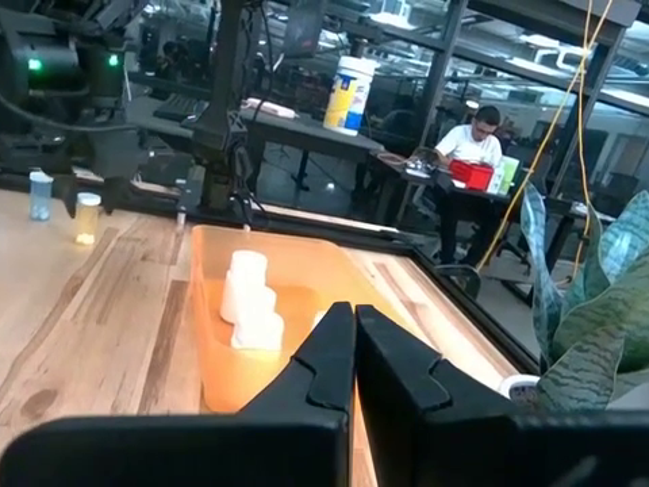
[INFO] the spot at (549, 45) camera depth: 353 cm
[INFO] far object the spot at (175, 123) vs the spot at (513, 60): the spot at (513, 60)
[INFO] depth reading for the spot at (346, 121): 131 cm
